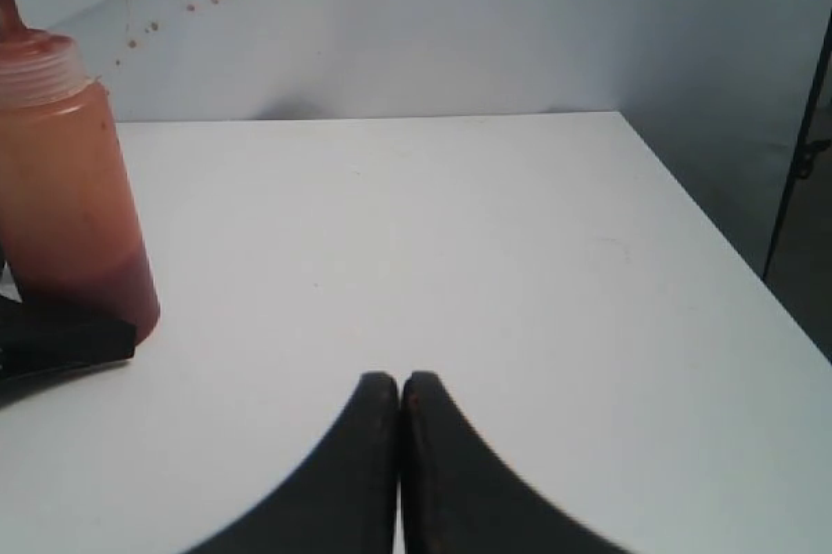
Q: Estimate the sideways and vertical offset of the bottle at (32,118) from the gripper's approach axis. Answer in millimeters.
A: left by 173; up by 24
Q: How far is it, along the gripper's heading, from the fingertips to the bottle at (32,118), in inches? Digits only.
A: 10
